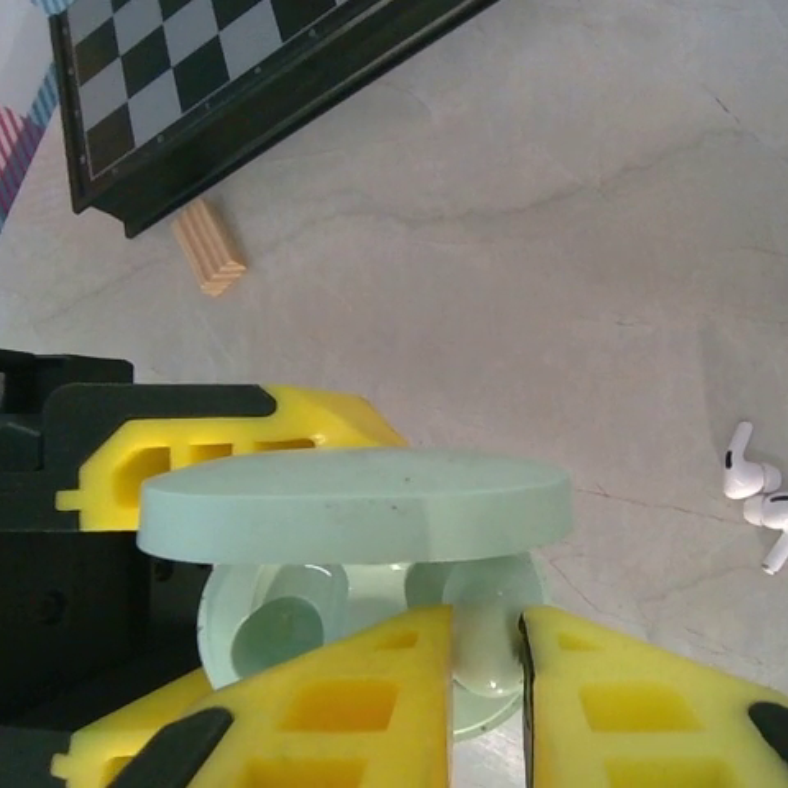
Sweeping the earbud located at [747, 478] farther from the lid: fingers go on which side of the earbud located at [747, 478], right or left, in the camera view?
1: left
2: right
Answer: 1
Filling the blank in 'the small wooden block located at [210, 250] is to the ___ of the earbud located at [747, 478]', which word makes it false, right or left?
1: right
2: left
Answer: 1
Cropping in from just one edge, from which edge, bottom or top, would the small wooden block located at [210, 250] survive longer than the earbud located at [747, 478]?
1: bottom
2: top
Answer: 1
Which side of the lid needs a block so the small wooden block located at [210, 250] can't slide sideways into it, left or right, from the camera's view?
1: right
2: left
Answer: 2
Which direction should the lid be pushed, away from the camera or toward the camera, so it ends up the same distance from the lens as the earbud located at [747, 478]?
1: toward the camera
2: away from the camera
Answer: 2
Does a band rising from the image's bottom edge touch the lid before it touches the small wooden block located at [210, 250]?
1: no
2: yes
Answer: 2
